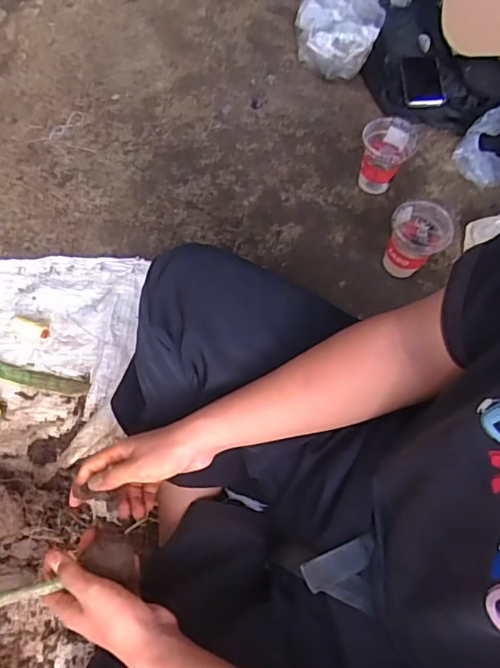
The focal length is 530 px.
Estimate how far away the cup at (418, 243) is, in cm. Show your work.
Endpoints: (409, 200), (409, 276)
Real size ≈ 12.2 cm
Apparent size = 276 − 200 = 76 px
Depth = focal length × real size / apparent size = 530 × 12.2 / 76 = 85.1 cm
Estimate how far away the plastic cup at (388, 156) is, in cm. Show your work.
Endpoints: (382, 117), (382, 193)
Real size ≈ 13.6 cm
Apparent size = 193 − 117 = 76 px
Depth = focal length × real size / apparent size = 530 × 13.6 / 76 = 94.8 cm
